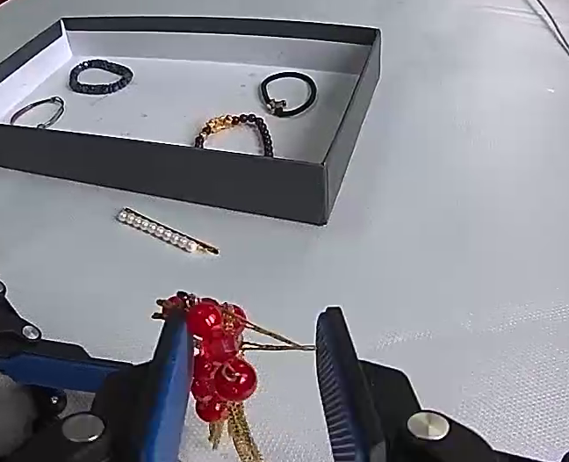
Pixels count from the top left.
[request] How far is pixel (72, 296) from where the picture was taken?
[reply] 26 cm
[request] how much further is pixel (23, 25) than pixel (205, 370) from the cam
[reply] 43 cm
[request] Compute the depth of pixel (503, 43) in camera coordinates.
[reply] 43 cm
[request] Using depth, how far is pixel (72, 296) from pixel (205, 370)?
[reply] 16 cm
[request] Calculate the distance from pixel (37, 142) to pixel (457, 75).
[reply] 31 cm
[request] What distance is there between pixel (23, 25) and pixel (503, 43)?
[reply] 53 cm
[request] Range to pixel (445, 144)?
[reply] 33 cm
